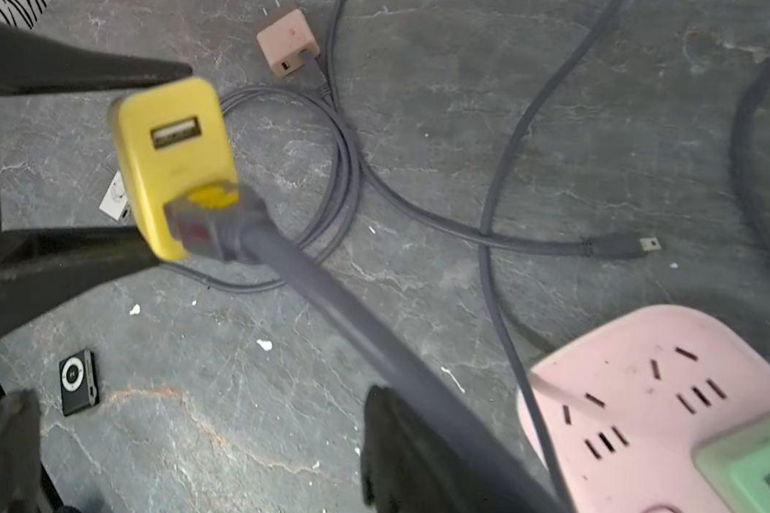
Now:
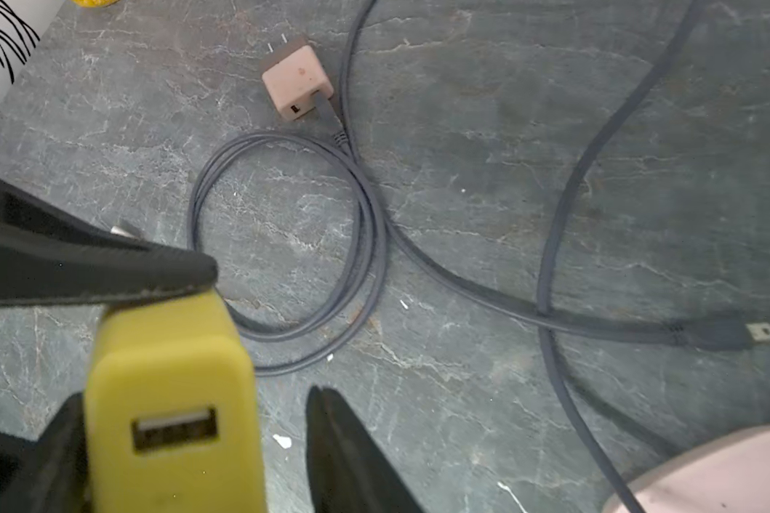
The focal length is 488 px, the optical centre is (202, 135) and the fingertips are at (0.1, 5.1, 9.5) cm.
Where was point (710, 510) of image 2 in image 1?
[596, 367]
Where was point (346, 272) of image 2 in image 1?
[324, 205]
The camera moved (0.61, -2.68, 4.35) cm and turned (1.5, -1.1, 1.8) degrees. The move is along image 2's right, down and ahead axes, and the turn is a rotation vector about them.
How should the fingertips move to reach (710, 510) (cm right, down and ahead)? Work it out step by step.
In image 1: (596, 367)
Lens distortion: small
Corrected for the turn = (596, 367) rotated by (-1.5, 1.1, -1.8) degrees = (624, 374)
Parallax in y = 374 − 510 = -136 px
Pixels from centre = 374 − 135 = 239 px
Depth = (focal length × move down − pixels from centre × move ahead) ÷ parallax = (488 × (-2.68) − 239 × 4.35) ÷ (-136) = (-1307.84 − 1039.65) ÷ (-136) = -2347.49 ÷ (-136) = 17.3 cm
Right of the camera ≈ 18.1 cm
Down from the camera ≈ 12.4 cm
From the fingertips = (right, down, depth) − fingertips = (18.1, 12.4, 17.3) − (0.1, 5.1, 9.5) = (18.0, 7.3, 7.8) cm
Between the fingers? no
